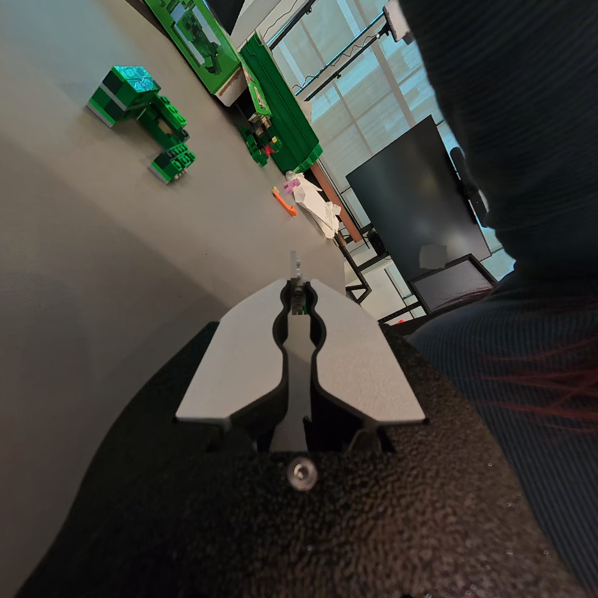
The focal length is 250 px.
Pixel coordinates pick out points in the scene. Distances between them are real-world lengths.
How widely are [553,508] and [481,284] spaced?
123.6 centimetres

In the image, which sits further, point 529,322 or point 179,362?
point 529,322

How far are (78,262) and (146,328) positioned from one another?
0.040 meters

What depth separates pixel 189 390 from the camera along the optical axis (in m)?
0.070

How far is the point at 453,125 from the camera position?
152 mm

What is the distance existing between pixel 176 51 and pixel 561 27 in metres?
0.533

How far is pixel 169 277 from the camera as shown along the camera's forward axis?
0.151 metres

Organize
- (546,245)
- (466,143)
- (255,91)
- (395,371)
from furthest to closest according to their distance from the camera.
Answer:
(255,91), (546,245), (466,143), (395,371)

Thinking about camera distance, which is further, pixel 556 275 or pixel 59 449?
pixel 556 275

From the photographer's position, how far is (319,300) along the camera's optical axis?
4.27 inches

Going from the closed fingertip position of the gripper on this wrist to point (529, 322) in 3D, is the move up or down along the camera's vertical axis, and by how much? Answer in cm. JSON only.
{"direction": "down", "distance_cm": 2.8}

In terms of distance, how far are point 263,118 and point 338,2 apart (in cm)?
449.2

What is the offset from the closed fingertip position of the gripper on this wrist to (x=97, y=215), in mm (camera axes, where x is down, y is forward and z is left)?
(-34, -14, 104)

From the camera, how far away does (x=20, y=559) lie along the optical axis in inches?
2.43

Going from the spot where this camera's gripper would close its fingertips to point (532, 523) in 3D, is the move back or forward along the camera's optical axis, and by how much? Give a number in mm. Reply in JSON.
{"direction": "back", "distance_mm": 97}

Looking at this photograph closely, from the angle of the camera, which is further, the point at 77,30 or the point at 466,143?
the point at 77,30

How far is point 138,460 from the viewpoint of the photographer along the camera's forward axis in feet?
0.180

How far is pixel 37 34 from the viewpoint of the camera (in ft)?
0.522

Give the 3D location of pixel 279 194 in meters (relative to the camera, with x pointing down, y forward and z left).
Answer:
(-0.223, 0.536, 0.042)

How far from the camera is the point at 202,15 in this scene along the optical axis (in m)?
0.402

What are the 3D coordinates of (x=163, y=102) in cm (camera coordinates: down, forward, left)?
(-15.7, 20.0, 10.9)

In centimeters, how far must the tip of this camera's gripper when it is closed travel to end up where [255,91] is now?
54.0

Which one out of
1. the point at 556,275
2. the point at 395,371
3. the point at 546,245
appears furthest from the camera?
the point at 556,275

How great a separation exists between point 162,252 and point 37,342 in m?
0.083

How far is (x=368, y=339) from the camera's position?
3.47 inches

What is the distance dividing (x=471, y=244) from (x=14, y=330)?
136.55 inches

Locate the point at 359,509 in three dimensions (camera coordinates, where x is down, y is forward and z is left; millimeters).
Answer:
(38, 45, -11)
